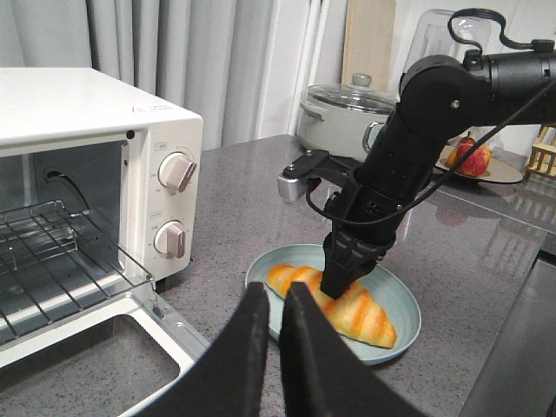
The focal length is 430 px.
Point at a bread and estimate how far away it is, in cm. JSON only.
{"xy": [356, 316], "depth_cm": 44.7}
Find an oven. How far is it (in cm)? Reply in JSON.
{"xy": [120, 362], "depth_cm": 38.0}
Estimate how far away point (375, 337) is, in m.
0.443
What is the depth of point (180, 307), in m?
0.464
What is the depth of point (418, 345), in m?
0.472
